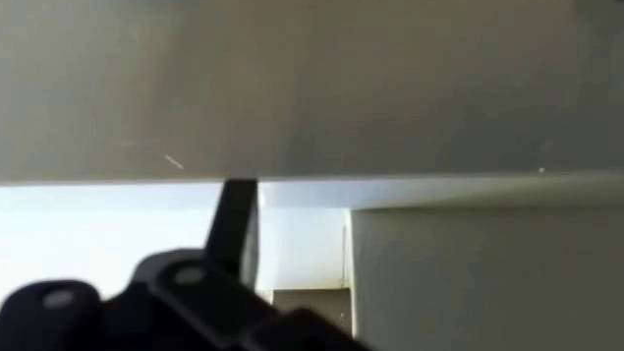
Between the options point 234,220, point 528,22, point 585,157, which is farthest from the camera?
point 528,22

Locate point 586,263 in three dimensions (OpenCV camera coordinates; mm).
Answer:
(86, 27, 227)

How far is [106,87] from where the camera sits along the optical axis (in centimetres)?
23.7

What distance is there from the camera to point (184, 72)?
24.0 centimetres

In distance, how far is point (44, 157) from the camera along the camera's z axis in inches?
8.84

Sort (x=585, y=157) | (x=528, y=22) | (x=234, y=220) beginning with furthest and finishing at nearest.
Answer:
(x=528, y=22) > (x=585, y=157) > (x=234, y=220)

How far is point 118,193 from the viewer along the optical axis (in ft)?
0.732

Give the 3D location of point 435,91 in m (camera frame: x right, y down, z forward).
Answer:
(0.040, -0.027, 0.234)

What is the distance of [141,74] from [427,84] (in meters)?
0.095

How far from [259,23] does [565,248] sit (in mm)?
126

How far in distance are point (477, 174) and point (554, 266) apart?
0.129 ft

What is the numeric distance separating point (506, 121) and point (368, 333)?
79mm

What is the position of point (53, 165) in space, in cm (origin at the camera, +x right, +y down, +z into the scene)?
(-8.0, -0.3, 22.3)

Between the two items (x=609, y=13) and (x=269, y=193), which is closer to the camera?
(x=269, y=193)

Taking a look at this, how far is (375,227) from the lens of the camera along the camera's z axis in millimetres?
235

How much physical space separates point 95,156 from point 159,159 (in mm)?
20

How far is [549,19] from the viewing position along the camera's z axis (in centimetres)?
24.7

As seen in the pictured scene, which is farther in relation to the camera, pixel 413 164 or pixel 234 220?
pixel 413 164

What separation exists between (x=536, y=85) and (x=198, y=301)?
0.161 metres

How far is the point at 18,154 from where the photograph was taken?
225mm

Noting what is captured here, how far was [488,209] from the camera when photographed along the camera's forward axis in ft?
0.773

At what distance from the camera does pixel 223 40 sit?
246mm

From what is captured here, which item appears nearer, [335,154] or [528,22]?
[335,154]
